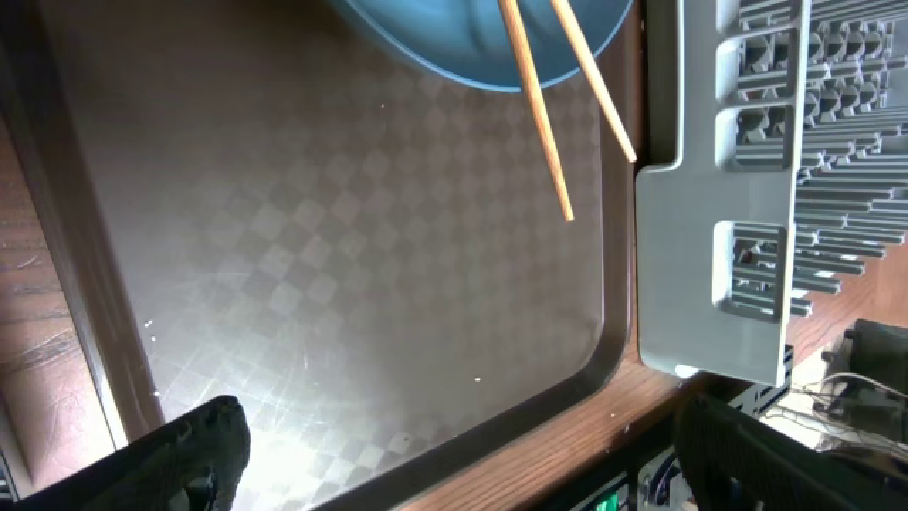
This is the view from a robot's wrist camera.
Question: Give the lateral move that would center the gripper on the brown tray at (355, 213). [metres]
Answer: 0.048 metres to the left

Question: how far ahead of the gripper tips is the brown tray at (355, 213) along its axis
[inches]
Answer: 5.2 inches

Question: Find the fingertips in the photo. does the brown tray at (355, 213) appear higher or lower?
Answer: higher

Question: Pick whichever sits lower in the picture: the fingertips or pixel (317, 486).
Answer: pixel (317, 486)

